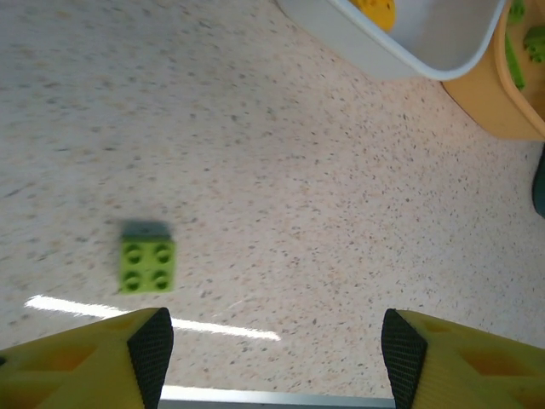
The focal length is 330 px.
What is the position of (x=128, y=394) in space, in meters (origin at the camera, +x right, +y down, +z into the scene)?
(-0.030, 0.039, 0.068)

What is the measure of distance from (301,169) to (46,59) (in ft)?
0.560

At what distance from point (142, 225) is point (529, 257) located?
439 millimetres

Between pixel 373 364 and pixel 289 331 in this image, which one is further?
pixel 373 364

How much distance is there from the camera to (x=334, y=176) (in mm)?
266

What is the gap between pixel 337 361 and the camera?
29.2 cm

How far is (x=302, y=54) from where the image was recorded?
0.241m

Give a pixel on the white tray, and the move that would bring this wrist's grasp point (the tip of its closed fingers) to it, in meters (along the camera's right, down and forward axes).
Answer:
(410, 43), offset (0.114, -0.169, 0.183)

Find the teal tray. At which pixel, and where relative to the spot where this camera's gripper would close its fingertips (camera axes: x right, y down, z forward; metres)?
(541,183), offset (0.302, -0.057, 0.276)

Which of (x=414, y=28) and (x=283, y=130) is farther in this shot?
(x=414, y=28)

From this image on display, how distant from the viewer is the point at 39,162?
0.602ft

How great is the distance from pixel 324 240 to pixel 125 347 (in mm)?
216

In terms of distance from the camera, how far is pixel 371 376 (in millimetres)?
312

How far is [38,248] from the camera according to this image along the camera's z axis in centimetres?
18.8

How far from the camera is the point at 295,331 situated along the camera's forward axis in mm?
269

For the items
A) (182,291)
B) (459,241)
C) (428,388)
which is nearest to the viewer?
(428,388)

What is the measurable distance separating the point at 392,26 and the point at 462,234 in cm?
21.8

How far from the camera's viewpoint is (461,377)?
5.7cm

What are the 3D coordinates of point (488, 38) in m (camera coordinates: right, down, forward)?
(0.151, -0.115, 0.229)
